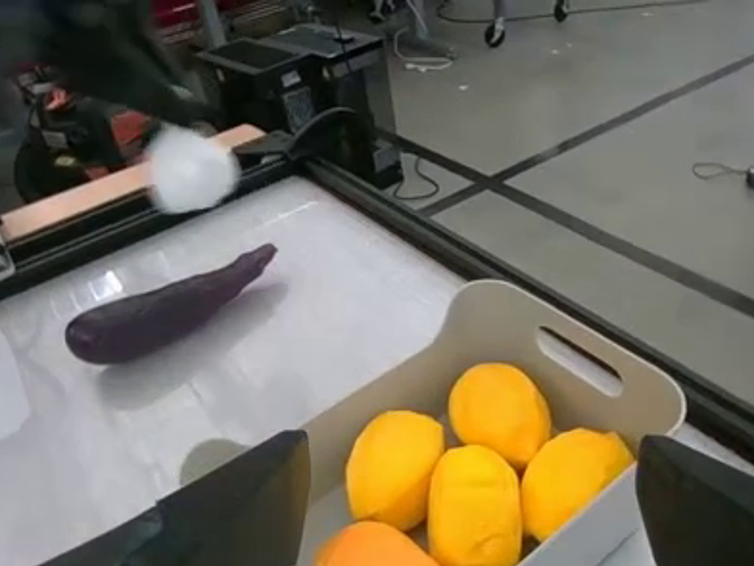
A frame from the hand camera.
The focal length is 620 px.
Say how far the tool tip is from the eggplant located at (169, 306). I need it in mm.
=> Looks like 394 mm.
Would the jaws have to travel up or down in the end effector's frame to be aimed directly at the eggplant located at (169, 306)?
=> It's down in the gripper's frame.
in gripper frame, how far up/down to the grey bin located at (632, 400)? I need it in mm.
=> It's 71 mm down.
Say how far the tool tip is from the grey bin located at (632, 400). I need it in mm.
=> Looks like 206 mm.
